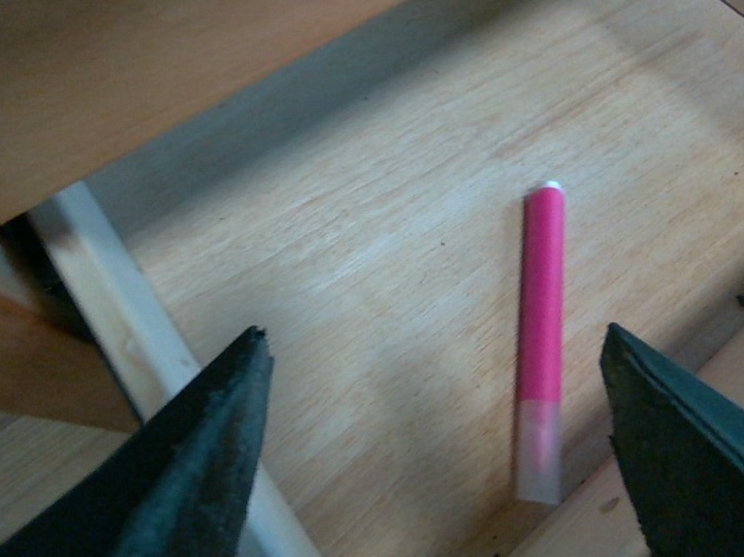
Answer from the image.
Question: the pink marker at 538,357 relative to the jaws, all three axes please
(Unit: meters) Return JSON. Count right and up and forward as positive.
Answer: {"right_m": 0.056, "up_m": -0.085, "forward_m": 0.091}

